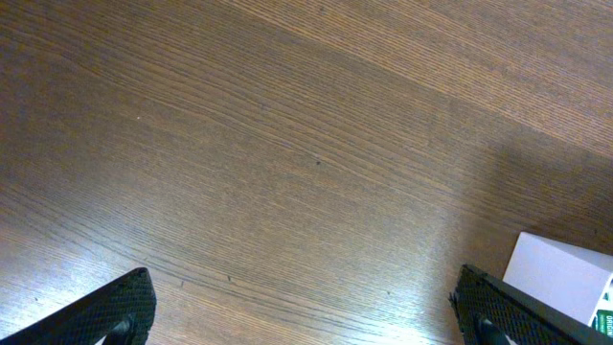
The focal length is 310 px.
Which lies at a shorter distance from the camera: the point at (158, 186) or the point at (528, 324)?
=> The point at (528, 324).
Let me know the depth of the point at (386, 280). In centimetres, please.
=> 32.1 centimetres.
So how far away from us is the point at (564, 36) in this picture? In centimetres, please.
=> 29.4 centimetres.
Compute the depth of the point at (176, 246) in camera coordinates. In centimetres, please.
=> 31.3 centimetres.
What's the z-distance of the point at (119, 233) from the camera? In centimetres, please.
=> 31.1 centimetres.
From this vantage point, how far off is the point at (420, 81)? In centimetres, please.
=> 29.7 centimetres.
